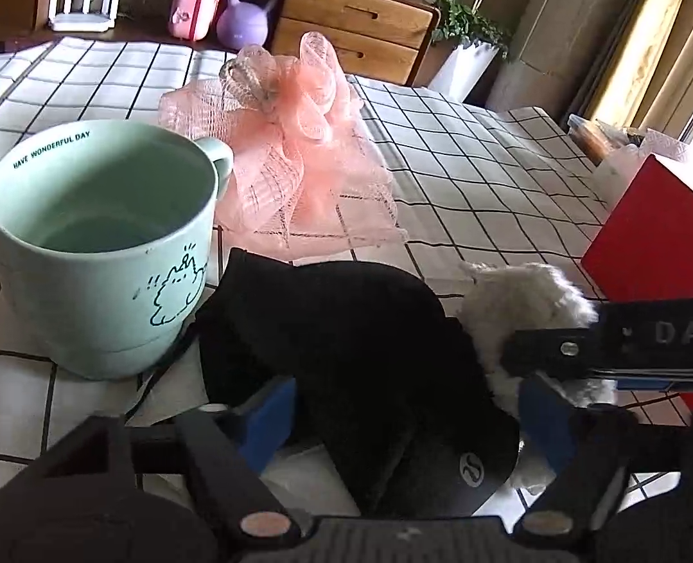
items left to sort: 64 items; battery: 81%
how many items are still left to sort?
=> there are 64 items left to sort.
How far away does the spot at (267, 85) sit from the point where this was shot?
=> 24.5 cm.
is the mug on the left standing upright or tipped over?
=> the mug is standing upright.
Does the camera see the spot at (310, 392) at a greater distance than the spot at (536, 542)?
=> Yes.
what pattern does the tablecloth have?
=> white with a black grid
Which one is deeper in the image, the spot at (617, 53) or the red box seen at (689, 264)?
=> The spot at (617, 53).
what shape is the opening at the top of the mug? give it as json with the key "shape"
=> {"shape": "round"}
